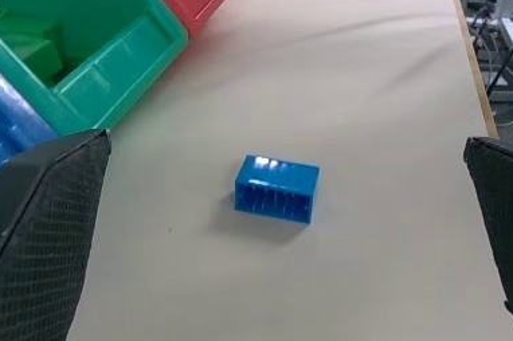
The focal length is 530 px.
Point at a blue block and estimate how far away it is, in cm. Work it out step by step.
Position in the image: (278, 188)
Opposite edges: (235, 181), (314, 195)
Size in the image = sqrt((314 - 235)^2 + (195 - 181)^2) = 80 px
Real size: about 3.2 cm
Distance = focal length * real size / size in the image = 530 * 3.2 / 80 = 21.2 cm
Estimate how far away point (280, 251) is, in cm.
19.7
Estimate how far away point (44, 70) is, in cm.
26.2
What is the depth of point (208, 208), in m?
0.218
